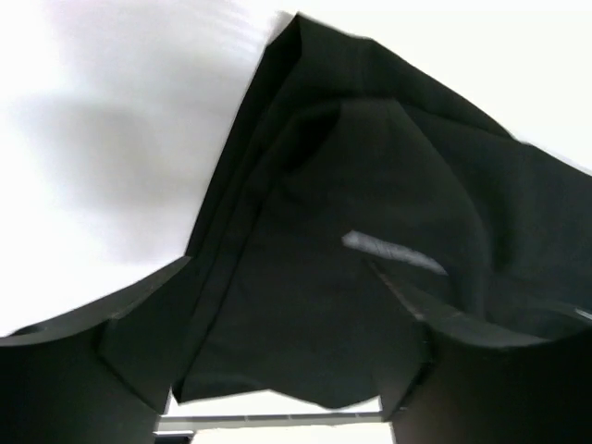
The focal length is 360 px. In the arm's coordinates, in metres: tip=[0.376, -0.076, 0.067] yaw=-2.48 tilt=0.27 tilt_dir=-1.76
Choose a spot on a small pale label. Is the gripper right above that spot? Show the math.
Small pale label: pixel (393, 252)
Going straight down, the gripper lands at: (260, 197)
Gap right in the picture: about 0.079 m
Gap up in the picture: about -0.047 m
Picture right, in the arm's axes = (cos(yaw), sin(yaw)) = (cos(-2.48), sin(-2.48)) = (-0.789, -0.614)
Picture up, in the arm's axes = (-sin(yaw), cos(yaw)) = (0.614, -0.789)
Move = gap right * picture right + gap up * picture up = 0.079 * (-0.789, -0.614) + (-0.047) * (0.614, -0.789) = (-0.091, -0.011) m
New position = tip + move = (0.376, -0.076) + (-0.091, -0.011) = (0.285, -0.087) m
Length of the move = sqrt((-0.091)^2 + (-0.011)^2) = 0.092 m
Lined up (within 0.02 m)? 0.092 >= 0.02, so no
